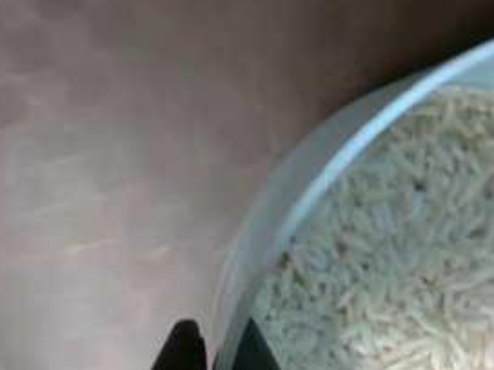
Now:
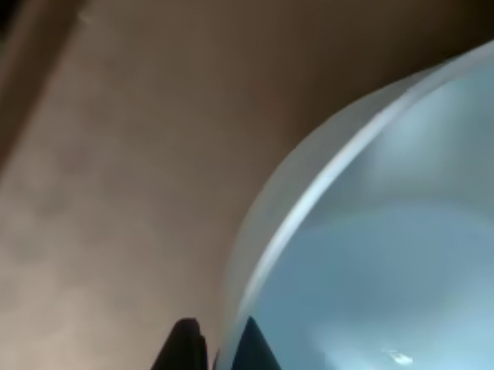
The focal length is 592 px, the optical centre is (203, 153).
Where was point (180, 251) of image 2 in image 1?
[49, 104]
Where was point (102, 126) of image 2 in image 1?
out of view
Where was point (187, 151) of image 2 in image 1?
out of view
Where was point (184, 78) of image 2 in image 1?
out of view
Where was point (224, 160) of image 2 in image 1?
out of view
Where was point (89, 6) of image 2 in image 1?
out of view
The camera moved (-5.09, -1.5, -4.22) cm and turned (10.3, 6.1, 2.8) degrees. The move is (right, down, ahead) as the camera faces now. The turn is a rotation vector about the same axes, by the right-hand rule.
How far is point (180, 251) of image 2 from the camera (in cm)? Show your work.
In image 1: (49, 104)
Lens distortion: small
Without the rotation = (49, 104) rotated by (-10.3, -6.1, -2.8) degrees = (-21, 220)
Disparity in x = -21 − 180 = -201 px
Pixels from centre = -21 − 203 = -224 px
Depth = (focal length × move right − pixels from centre × move ahead) / disparity = (592 × (-5.09) − (-224) × (-4.22)) / (-201) = (-3013.28 − 945.28) / (-201) = -3958.56 / (-201) = 19.7 cm
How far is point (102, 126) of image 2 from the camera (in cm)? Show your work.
In image 1: out of view, so can't triangulate
Depth ≈ 19.9 cm
